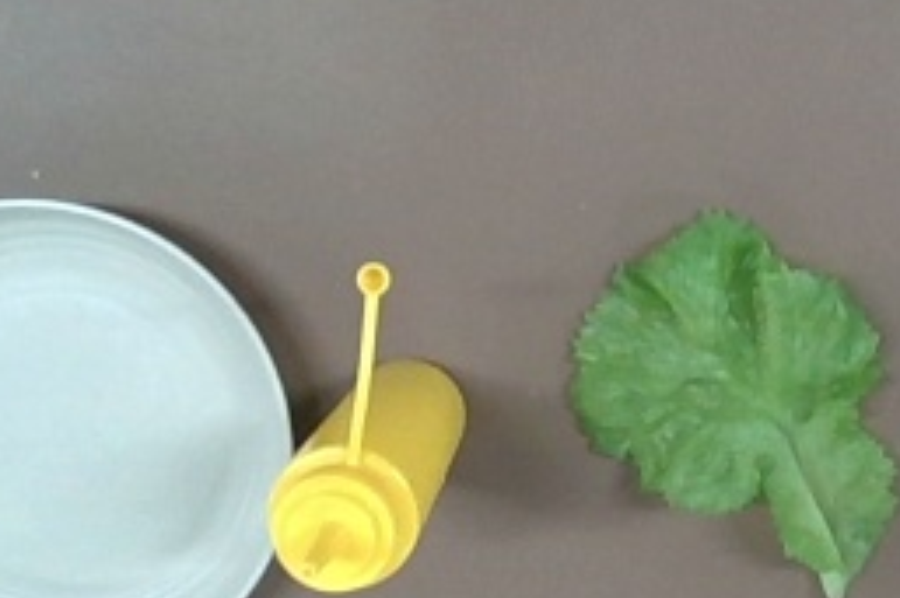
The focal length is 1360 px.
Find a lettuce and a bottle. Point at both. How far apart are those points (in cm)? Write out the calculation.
Lettuce: pixel (737, 389), depth: about 55.2 cm
Bottle: pixel (369, 473), depth: about 42.1 cm
Gap across the image: about 12.4 cm
Depth gap = 55.2 - 42.1 = 13.1 cm
Straight-line distance = sqrt(gap across the image^2 + depth gap^2) = sqrt(12.4^2 + 13.1^2) = 18.0 cm
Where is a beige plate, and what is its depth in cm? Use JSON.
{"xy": [40, 442], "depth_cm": 55.3}
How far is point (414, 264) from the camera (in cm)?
55.0
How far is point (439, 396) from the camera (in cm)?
52.6
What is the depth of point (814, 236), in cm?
55.3
